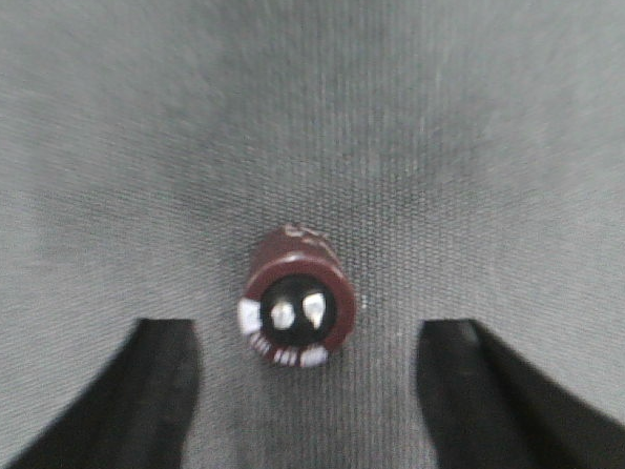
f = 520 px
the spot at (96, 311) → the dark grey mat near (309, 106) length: 9.5 centimetres
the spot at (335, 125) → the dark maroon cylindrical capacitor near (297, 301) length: 6.7 centimetres
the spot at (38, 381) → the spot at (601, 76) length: 20.8 centimetres
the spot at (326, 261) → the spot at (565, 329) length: 10.7 centimetres
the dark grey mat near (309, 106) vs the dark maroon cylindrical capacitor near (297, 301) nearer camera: The dark maroon cylindrical capacitor
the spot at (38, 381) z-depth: 17.3 centimetres
